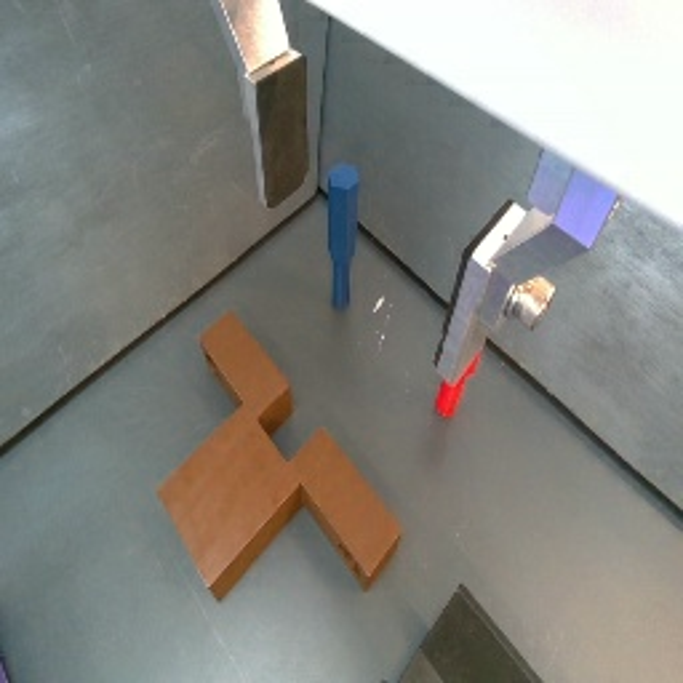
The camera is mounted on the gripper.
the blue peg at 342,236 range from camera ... 12 inches
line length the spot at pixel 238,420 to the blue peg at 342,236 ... 5 inches
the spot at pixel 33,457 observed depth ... 12 inches
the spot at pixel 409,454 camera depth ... 12 inches
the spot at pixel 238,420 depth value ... 11 inches
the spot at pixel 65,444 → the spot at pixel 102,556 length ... 3 inches
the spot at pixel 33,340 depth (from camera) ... 12 inches
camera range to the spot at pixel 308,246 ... 16 inches
